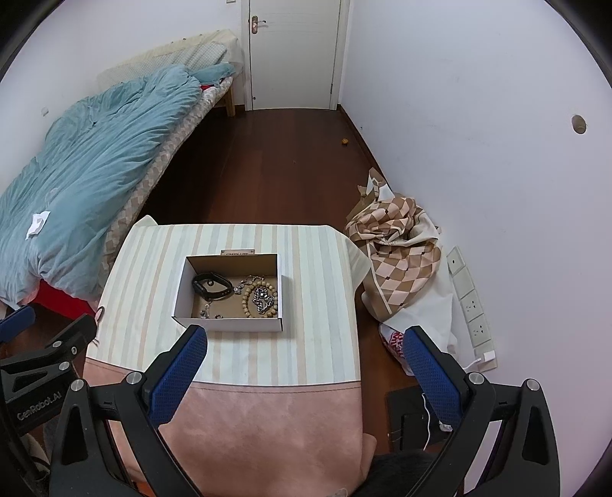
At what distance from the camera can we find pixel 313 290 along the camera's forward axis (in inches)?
17.71

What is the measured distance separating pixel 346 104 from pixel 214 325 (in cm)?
222.4

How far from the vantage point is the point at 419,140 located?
0.86 metres

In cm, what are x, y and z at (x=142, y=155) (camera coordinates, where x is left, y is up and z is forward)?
(54.9, 35.4, 60.7)

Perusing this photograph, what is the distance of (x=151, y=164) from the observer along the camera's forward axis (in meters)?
0.69

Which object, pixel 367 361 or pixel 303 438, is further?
pixel 367 361

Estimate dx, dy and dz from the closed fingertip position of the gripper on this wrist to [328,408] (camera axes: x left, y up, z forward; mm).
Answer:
(-38, -205, 198)

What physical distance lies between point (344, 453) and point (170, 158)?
1.08 m

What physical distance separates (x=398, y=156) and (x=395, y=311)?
0.81 metres

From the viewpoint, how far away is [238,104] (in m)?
1.95

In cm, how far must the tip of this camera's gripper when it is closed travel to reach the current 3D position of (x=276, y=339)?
28.6

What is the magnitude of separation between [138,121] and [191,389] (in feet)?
3.24

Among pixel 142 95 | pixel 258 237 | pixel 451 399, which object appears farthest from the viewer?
pixel 142 95

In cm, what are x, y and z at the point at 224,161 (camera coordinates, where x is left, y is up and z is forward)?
(54.6, 67.2, 145.0)

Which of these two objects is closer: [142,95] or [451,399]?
[451,399]

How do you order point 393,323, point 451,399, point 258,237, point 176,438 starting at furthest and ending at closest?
point 393,323 > point 258,237 > point 176,438 > point 451,399

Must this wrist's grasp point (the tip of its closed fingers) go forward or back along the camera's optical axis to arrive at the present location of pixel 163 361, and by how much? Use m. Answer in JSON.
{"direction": "back", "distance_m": 0.055}

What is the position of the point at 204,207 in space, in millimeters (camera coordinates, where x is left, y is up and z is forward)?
(545, 286, 1194)

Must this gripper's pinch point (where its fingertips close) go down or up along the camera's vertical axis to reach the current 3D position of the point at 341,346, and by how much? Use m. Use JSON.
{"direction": "down", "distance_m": 0.115}

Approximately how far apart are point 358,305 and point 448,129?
77.5cm

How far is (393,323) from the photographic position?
737 mm

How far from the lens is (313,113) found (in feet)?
6.59

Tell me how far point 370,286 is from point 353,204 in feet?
2.07

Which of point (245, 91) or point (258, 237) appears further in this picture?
point (245, 91)

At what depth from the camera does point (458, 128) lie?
59.2 centimetres

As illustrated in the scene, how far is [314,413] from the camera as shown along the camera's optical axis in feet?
1.06

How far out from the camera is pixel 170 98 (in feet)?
2.76
